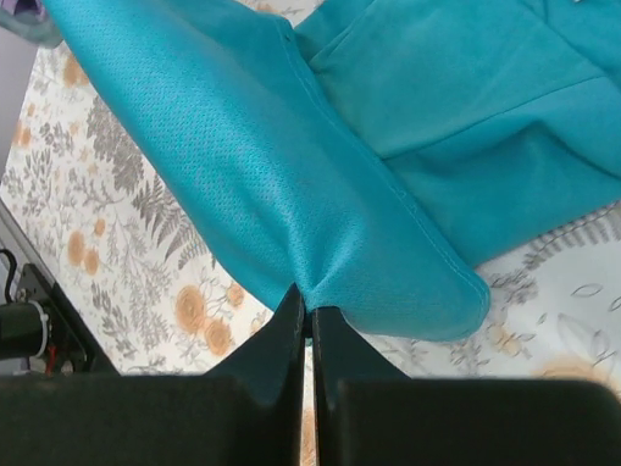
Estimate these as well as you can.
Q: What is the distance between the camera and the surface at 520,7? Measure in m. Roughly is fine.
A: Roughly 0.24 meters
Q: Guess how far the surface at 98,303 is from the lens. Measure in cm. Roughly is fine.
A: Roughly 50 centimeters
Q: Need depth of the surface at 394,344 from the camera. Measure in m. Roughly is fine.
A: Roughly 0.28 meters
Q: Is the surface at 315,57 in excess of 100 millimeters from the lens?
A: Yes
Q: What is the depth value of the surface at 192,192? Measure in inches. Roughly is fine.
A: Roughly 6 inches
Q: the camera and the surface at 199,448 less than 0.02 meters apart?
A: No
